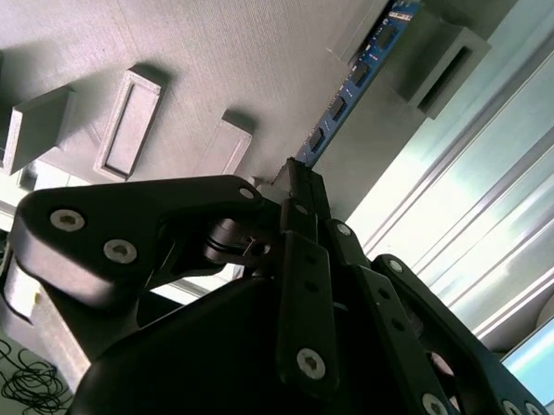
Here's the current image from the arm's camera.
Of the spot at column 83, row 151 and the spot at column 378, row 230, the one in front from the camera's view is the spot at column 83, row 151.
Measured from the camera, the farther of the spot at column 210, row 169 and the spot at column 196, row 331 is the spot at column 210, row 169.
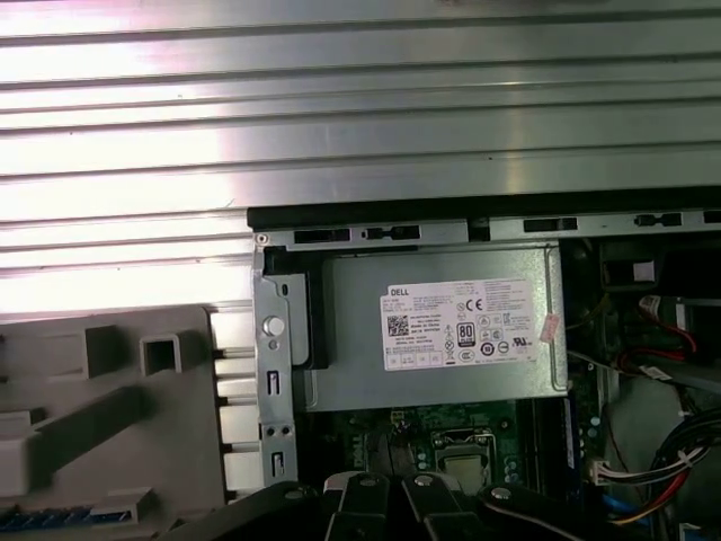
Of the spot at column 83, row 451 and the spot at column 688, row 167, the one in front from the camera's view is the spot at column 83, row 451.
